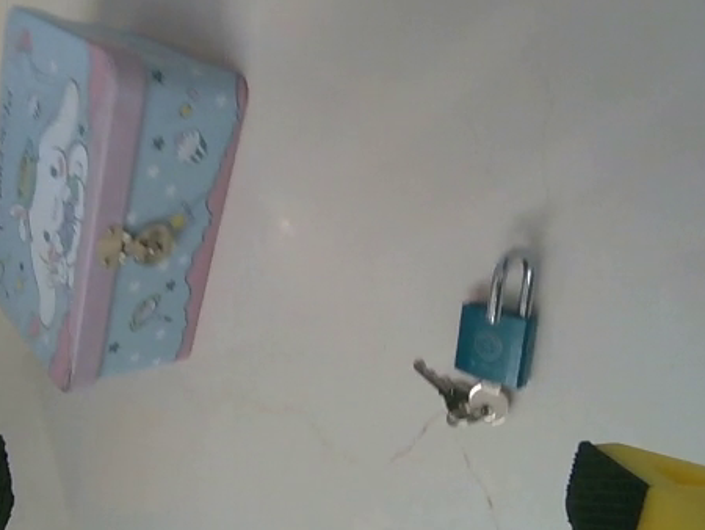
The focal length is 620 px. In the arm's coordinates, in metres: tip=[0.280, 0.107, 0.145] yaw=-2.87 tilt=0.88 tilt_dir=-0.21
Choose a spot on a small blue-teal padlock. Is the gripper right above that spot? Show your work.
Small blue-teal padlock: pixel (494, 353)
Going straight down, the gripper lands at: (618, 331)
Offset right in the picture ≈ -0.035 m
Offset up in the picture ≈ -0.012 m
Picture right, in the arm's axes = (cos(yaw), sin(yaw)) = (cos(-2.87), sin(-2.87)) = (-0.963, -0.268)
Picture up, in the arm's axes = (-sin(yaw), cos(yaw)) = (0.268, -0.963)
Move = offset right × picture right + offset up × picture up = -0.035 × (-0.963, -0.268) + (-0.012) × (0.268, -0.963) = (0.030, 0.021) m
Target = tip + move = (0.280, 0.107) + (0.030, 0.021) = (0.310, 0.128) m
Length of the move = √(0.030² + 0.021²) = 0.037 m
Lined up (within 0.02 m)? 0.037 ≥ 0.02, so no
